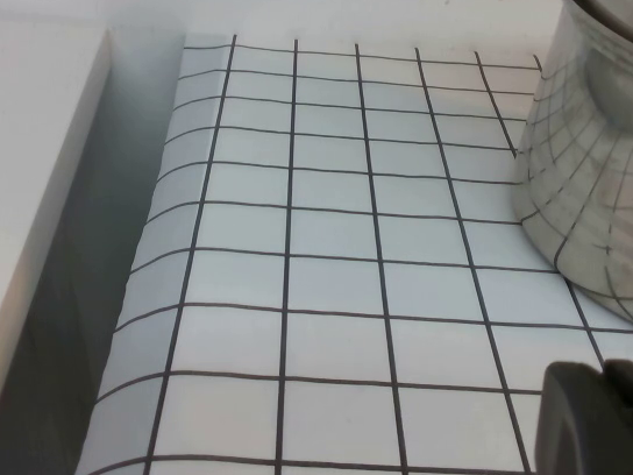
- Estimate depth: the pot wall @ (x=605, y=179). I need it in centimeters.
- The pot wall @ (x=605, y=179) sits about 32.9cm away.
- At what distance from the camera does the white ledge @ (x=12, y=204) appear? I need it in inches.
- Around 15.5in.
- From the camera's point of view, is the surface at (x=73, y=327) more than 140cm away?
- nope
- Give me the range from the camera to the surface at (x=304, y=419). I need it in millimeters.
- Depth: 289mm.
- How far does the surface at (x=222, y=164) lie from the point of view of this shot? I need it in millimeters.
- Depth: 430mm.
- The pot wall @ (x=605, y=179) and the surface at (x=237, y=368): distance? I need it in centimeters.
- 19.0cm
